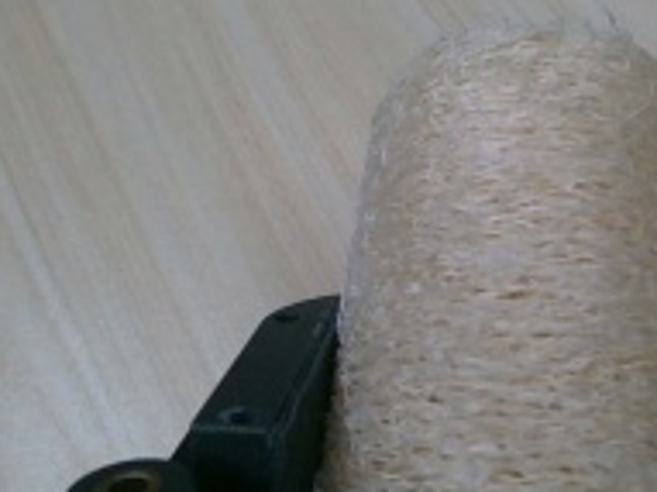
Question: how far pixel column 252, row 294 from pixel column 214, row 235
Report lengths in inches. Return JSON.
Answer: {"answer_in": 0.7}

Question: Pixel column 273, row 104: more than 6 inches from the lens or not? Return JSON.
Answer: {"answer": true}

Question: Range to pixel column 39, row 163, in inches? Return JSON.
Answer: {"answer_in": 7.3}

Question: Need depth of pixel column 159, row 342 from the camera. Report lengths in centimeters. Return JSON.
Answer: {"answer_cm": 15.7}

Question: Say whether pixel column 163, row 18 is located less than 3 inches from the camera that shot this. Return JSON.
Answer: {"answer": false}

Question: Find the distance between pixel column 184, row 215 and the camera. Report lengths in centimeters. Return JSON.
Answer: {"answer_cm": 17.0}

